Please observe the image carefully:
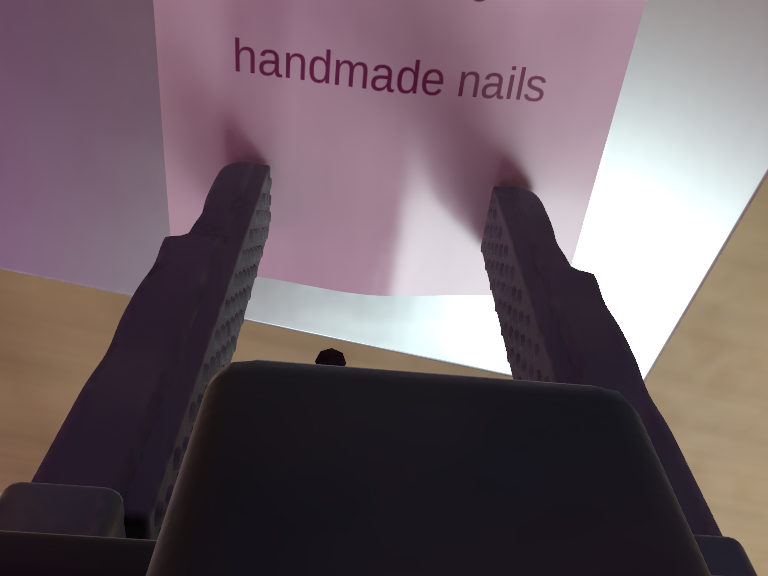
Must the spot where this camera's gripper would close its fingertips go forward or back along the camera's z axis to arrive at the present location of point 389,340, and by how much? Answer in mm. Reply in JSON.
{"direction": "forward", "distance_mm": 22}

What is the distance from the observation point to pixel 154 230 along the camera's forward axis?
172 mm

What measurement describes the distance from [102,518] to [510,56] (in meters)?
0.118

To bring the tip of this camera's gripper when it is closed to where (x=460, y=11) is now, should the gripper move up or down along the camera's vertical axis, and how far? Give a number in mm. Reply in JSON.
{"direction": "up", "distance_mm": 36}

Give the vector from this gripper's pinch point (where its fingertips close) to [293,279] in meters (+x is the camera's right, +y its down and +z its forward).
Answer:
(-0.021, 0.017, 0.009)

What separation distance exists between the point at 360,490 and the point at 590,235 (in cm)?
14.3

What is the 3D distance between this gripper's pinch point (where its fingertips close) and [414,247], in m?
0.013

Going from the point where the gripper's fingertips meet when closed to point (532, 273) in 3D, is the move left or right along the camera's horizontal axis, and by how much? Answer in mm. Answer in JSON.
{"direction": "right", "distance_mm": 29}

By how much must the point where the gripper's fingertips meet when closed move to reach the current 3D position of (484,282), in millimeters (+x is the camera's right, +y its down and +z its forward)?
(26, 18, 11)

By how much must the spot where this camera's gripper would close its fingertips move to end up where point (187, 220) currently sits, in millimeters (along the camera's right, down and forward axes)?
(-46, 3, 3)

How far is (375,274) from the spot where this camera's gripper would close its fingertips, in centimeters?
1.7

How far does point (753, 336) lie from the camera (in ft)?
0.846

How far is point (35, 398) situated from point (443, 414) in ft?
0.877

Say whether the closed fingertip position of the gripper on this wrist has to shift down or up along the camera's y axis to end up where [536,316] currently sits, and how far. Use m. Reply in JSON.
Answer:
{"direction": "down", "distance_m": 0.024}

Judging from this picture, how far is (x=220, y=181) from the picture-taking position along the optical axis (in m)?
0.151

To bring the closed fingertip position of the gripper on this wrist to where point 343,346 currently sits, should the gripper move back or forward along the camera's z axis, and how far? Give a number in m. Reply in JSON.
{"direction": "forward", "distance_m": 0.093}

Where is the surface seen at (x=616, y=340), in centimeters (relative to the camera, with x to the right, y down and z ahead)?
(3.7, 0.8, 11.4)

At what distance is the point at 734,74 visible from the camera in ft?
0.499

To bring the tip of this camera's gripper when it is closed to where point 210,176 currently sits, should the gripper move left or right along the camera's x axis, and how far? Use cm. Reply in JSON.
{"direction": "left", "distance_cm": 3.9}

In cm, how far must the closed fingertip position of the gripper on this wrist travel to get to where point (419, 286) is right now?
2.3
